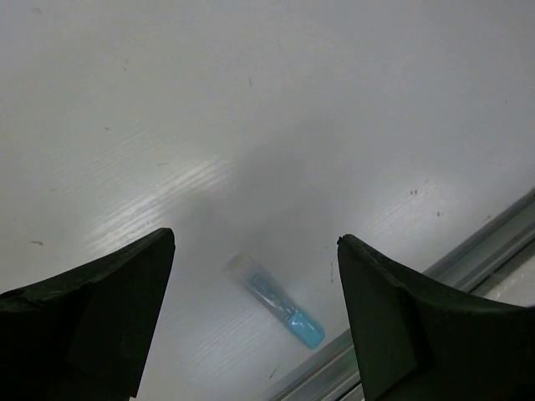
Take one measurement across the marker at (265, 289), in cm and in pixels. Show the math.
Physical size ≈ 12.0 cm
Endpoints: (231, 259), (321, 340)
Apparent size = √((321 - 231)² + (340 - 259)²) = 121 px
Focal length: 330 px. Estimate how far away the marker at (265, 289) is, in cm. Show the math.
Depth = focal length · physical size / apparent size = 330 · 12.0 / 121 = 32.7 cm
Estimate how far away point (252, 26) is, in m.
0.32
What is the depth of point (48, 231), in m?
0.29
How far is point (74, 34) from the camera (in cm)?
28.9
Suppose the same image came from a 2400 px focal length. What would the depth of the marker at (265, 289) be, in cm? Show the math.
Depth = focal length · physical size / apparent size = 2400 · 12.0 / 121 = 238.0 cm
